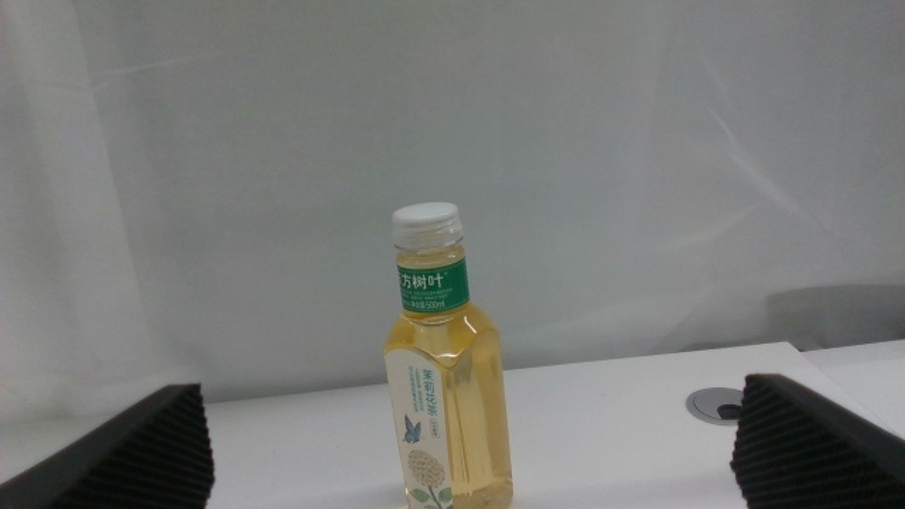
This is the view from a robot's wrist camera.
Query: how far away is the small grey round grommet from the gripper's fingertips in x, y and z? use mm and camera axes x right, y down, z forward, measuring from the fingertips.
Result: 205, 83, 388
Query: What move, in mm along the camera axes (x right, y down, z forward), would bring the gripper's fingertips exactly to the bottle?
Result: -8, 20, 237
